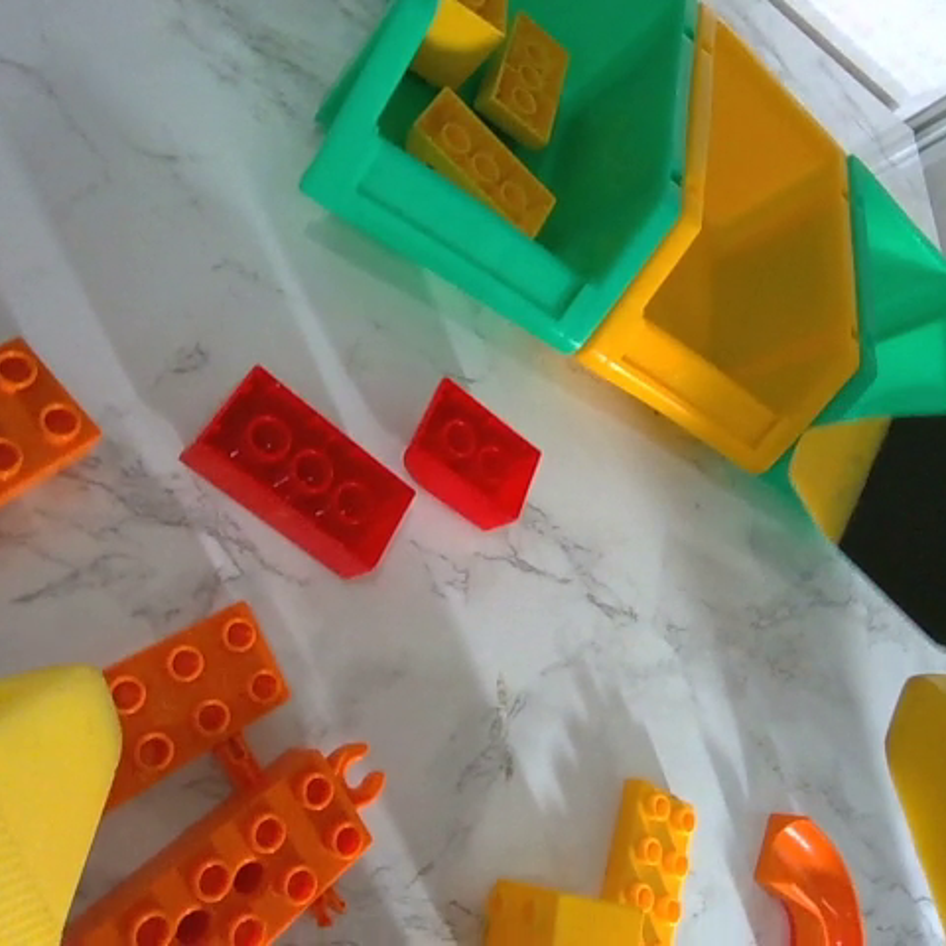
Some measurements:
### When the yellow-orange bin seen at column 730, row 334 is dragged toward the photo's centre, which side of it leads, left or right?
left

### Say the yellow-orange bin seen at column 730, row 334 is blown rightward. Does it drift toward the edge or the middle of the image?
the edge

